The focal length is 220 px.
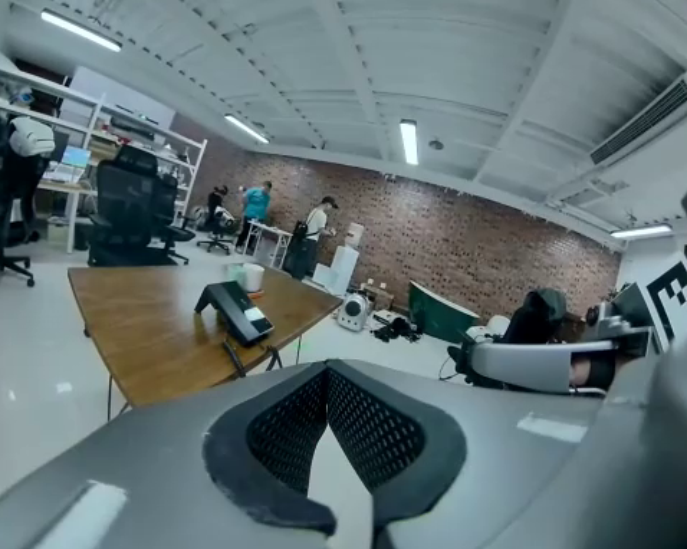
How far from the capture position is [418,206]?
3.369 meters

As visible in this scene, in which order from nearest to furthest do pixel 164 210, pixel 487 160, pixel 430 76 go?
pixel 430 76 → pixel 164 210 → pixel 487 160

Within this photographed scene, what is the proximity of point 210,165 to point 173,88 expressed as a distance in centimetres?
270.7

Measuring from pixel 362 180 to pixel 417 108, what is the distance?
1663mm

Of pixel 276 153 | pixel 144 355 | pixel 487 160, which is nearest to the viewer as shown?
pixel 144 355

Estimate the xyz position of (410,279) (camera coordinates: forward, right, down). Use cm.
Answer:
(348.8, 107.8, 9.3)

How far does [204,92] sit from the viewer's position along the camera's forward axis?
243.3 centimetres

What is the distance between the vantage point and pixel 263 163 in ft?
13.650

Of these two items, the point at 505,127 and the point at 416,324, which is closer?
the point at 505,127

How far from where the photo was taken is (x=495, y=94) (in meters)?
1.400

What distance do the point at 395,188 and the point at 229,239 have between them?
10.503 feet

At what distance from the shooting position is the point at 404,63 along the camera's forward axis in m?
1.430

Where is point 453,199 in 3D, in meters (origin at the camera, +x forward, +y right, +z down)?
(3.207, 1.795, -1.165)

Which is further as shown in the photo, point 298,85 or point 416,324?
point 416,324

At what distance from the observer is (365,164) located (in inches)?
139.01

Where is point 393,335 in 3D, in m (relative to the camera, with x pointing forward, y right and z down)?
(2.535, 0.581, 0.718)

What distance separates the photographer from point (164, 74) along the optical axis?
1.756 meters

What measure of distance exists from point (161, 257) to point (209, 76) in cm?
306.6

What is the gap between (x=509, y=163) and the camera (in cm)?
233.5

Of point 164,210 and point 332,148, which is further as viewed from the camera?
point 332,148

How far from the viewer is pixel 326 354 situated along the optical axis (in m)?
1.823

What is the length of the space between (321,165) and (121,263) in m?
3.690

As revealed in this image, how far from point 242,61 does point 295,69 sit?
68.5 centimetres
